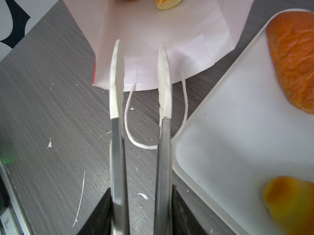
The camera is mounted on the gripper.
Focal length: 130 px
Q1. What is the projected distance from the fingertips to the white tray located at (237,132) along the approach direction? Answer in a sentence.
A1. Measured along the approach axis, the fingertips are short of the white tray located at (237,132) by 98 mm.

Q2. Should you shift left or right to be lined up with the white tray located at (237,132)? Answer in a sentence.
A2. Relative to my fingers, the white tray located at (237,132) is on my right.

